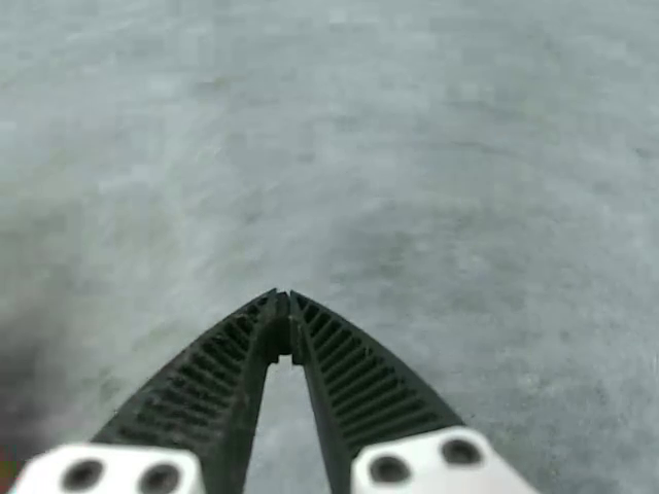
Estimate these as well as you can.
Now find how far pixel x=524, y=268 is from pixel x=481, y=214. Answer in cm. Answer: Roughly 2.9 cm.
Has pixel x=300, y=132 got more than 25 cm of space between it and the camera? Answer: No.
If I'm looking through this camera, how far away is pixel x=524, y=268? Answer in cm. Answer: Roughly 19.9 cm.
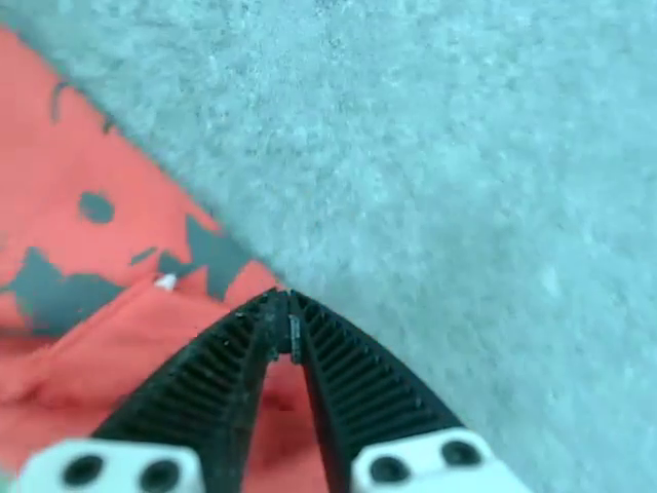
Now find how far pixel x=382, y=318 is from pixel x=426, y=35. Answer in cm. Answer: Roughly 11.2 cm.
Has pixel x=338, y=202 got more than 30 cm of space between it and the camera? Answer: No.
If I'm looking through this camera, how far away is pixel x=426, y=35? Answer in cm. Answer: Roughly 17.4 cm.
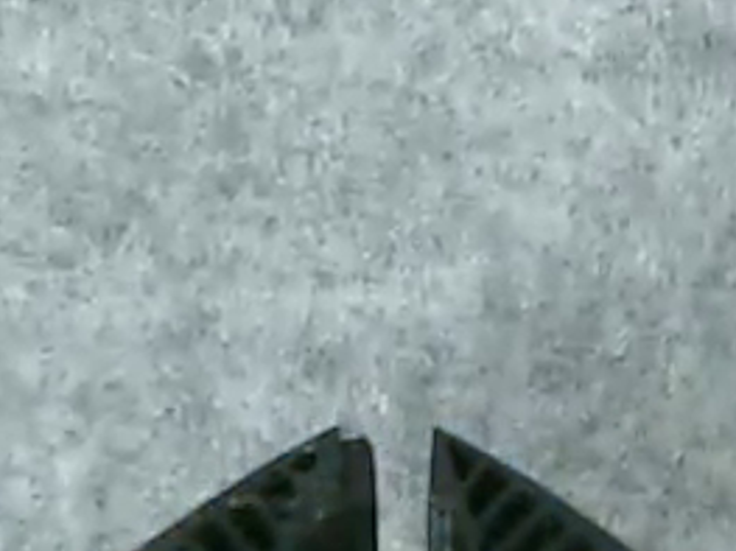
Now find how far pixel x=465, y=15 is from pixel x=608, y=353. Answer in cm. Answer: Roughly 4.4 cm.
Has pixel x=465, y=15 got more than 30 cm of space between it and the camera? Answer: No.
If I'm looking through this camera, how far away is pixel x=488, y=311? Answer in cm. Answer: Roughly 15.1 cm.
